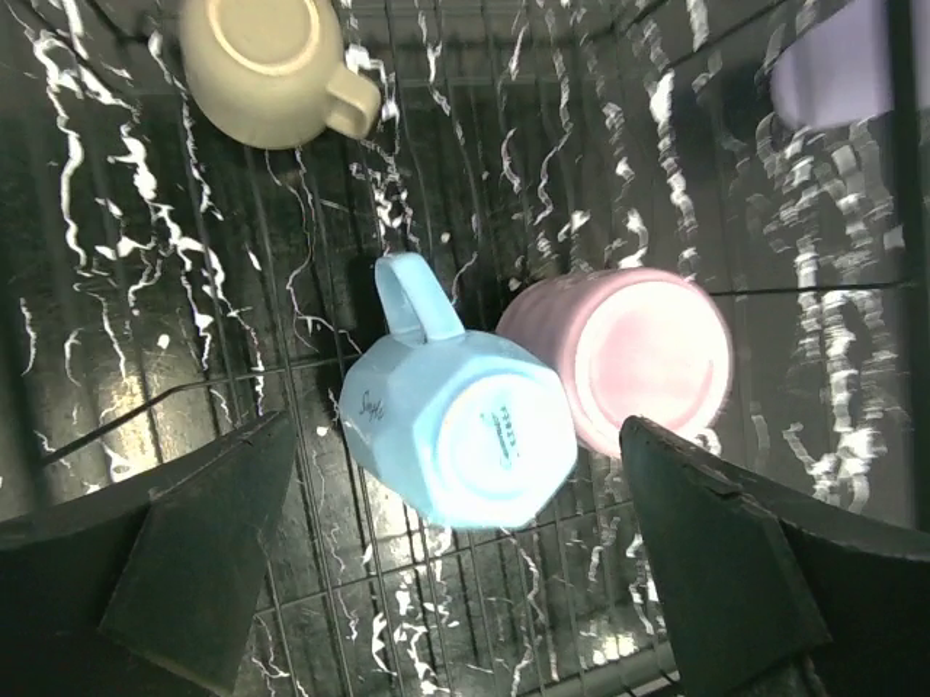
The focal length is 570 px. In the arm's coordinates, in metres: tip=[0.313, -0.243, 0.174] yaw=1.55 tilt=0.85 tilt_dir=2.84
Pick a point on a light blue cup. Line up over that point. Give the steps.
Light blue cup: pixel (454, 414)
Spot straight below the gripper: (426, 406)
Offset right in the image: about 0.009 m
Offset up in the image: about -0.003 m
Image right, in the arm's axes = (cos(yaw), sin(yaw)) = (cos(1.55), sin(1.55)) = (0.021, 1.000)
Image up, in the arm's axes = (-sin(yaw), cos(yaw)) = (-1.000, 0.021)
Move = offset right * image right + offset up * image up = 0.009 * (0.021, 1.000) + (-0.003) * (-1.000, 0.021) = (0.003, 0.009) m
New position = tip + move = (0.313, -0.243) + (0.003, 0.009) = (0.316, -0.234) m
Length of the move = sqrt(0.003^2 + 0.009^2) = 0.009 m
Already lined up (within 0.02 m)? 0.009 < 0.02, so yes
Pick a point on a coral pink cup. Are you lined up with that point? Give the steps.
Coral pink cup: pixel (634, 340)
Spot straight below the gripper: (426, 406)
Offset right in the image: about 0.094 m
Offset up in the image: about 0.020 m
Image right, in the arm's axes = (cos(yaw), sin(yaw)) = (cos(1.55), sin(1.55)) = (0.021, 1.000)
Image up, in the arm's axes = (-sin(yaw), cos(yaw)) = (-1.000, 0.021)
Move = offset right * image right + offset up * image up = 0.094 * (0.021, 1.000) + 0.020 * (-1.000, 0.021) = (-0.018, 0.094) m
New position = tip + move = (0.313, -0.243) + (-0.018, 0.094) = (0.295, -0.149) m
Length of the move = sqrt((-0.018)^2 + 0.094^2) = 0.096 m
Lined up (within 0.02 m)? 0.096 >= 0.02, so no
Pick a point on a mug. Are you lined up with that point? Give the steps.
Mug: pixel (269, 79)
Spot straight below the gripper: (426, 406)
Offset right in the image: about -0.049 m
Offset up in the image: about 0.119 m
Image right, in the arm's axes = (cos(yaw), sin(yaw)) = (cos(1.55), sin(1.55)) = (0.021, 1.000)
Image up, in the arm's axes = (-sin(yaw), cos(yaw)) = (-1.000, 0.021)
Move = offset right * image right + offset up * image up = -0.049 * (0.021, 1.000) + 0.119 * (-1.000, 0.021) = (-0.120, -0.047) m
New position = tip + move = (0.313, -0.243) + (-0.120, -0.047) = (0.193, -0.290) m
Length of the move = sqrt((-0.120)^2 + (-0.047)^2) = 0.129 m
Lined up (within 0.02 m)? 0.129 >= 0.02, so no
